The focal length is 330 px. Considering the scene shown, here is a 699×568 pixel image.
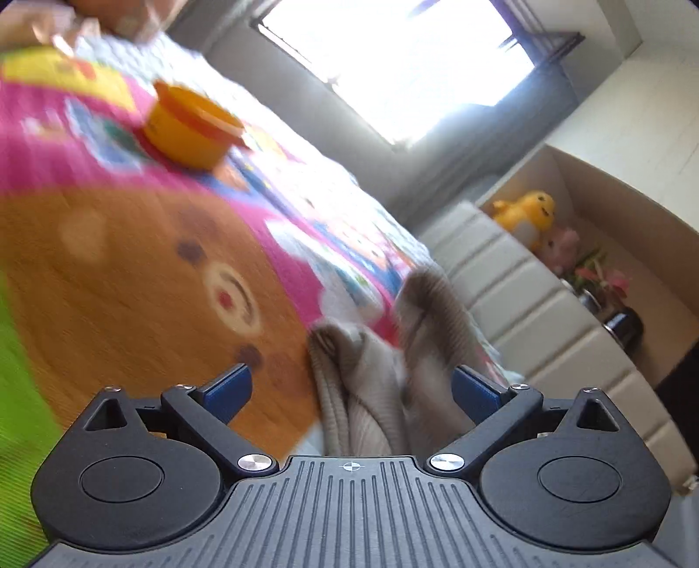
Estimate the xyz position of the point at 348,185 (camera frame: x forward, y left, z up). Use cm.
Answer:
(104.5, 0.5, 33.8)

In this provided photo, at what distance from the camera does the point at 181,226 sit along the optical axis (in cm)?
19.2

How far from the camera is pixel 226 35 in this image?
1.452 m

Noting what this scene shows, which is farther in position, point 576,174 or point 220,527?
point 576,174

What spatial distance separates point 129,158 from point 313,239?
0.227 meters

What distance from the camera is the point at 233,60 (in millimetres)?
1566

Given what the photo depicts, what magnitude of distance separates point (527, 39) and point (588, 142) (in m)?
1.254

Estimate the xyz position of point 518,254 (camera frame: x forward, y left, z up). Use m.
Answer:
(1.113, -0.634, 0.123)

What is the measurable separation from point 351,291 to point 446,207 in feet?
6.840

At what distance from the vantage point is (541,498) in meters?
0.044

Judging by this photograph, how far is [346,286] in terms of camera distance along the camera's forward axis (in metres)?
0.349

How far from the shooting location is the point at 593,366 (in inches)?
27.80

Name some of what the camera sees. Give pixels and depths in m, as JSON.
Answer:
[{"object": "padded headboard", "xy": [538, 315], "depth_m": 0.927}, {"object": "orange tub", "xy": [192, 127], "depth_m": 0.274}]

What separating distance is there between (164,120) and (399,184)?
2128 mm

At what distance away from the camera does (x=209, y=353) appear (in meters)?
0.155

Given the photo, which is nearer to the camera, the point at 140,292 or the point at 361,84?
the point at 140,292

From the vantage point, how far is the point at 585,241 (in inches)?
57.82

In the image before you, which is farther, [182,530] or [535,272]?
[535,272]
